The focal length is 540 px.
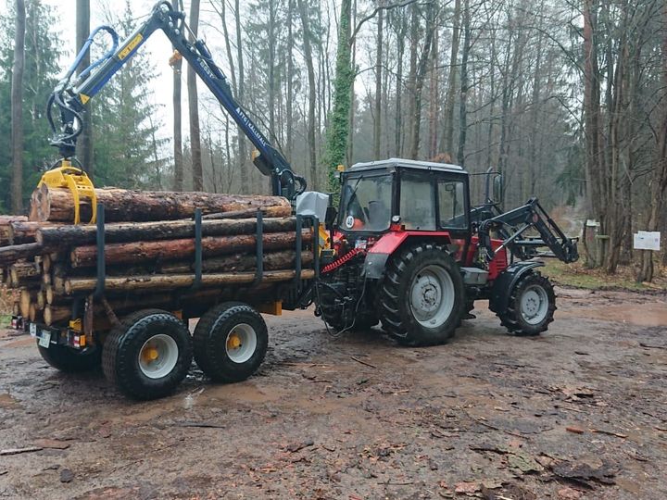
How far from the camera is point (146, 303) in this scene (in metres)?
4.99

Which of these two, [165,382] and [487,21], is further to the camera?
[487,21]

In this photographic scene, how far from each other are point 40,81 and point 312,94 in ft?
37.5

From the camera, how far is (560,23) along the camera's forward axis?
16.5 m

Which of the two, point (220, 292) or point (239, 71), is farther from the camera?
point (239, 71)

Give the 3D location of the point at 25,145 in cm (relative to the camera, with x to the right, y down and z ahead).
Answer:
(-866, -293, 1456)

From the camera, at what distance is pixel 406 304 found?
6830mm

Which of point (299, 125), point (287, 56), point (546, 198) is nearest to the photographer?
point (287, 56)

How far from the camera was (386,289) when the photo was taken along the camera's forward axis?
677 cm

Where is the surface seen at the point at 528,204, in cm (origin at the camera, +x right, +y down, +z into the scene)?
(294, -69, 837)

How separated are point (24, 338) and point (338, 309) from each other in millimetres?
4604

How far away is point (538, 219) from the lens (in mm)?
8489

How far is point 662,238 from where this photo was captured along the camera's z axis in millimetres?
19628

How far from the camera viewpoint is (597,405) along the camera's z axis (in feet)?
16.0

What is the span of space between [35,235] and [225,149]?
22.2 meters

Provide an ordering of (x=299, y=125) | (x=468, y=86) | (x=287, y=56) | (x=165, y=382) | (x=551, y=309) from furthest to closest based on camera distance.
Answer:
1. (x=299, y=125)
2. (x=287, y=56)
3. (x=468, y=86)
4. (x=551, y=309)
5. (x=165, y=382)

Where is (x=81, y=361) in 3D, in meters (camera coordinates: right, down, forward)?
(-2.72, 1.20, 5.62)

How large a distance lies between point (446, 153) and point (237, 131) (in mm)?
10487

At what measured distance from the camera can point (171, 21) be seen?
23.5 feet

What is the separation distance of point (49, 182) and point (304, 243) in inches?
106

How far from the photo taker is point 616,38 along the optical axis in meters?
16.6

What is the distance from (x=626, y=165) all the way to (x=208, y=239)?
51.1ft
